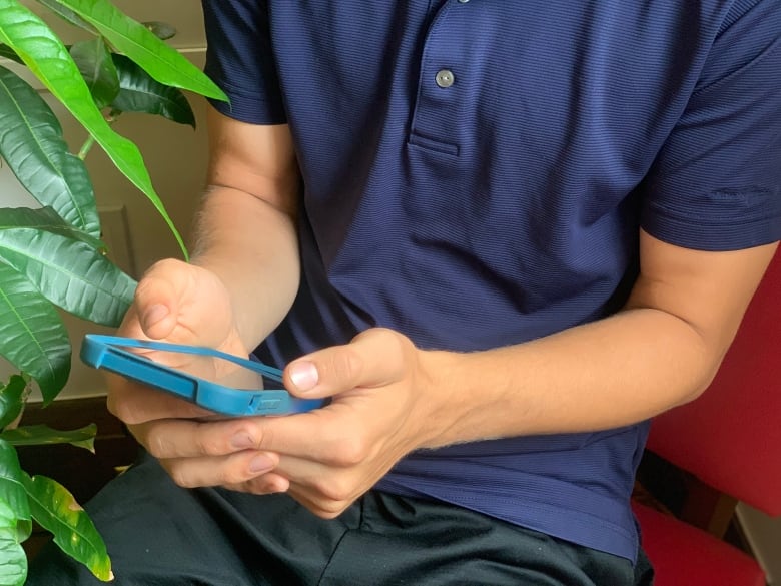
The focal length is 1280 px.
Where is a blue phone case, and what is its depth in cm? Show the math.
Pixel: (193, 384)
Opposite edges: (81, 346), (321, 406)
Size in pixels = √((321 - 81)² + (406 - 346)²) = 247 px
Real size ≈ 12.1 cm
Distance = focal length · real size / size in pixels = 1280 · 12.1 / 247 = 62.7 cm
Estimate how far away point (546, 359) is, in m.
0.868
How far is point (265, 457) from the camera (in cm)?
73.7
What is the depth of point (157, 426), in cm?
76.7
